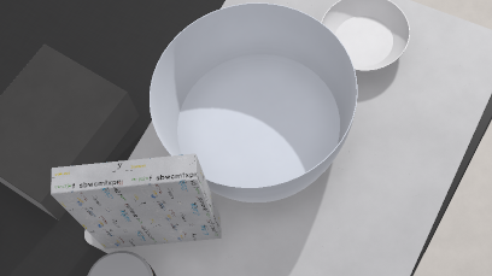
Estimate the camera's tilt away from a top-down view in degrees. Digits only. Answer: 25
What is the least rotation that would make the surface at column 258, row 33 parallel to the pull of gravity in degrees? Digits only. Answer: 11
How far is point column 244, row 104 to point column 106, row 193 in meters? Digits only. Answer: 0.296
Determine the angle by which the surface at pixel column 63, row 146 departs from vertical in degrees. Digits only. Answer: 90
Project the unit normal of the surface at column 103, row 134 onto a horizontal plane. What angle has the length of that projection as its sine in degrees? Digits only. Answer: 89
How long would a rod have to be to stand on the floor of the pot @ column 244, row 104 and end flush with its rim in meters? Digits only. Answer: 0.097
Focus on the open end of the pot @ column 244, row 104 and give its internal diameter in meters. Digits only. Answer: 0.252
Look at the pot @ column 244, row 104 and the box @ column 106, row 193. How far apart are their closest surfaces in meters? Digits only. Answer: 0.008
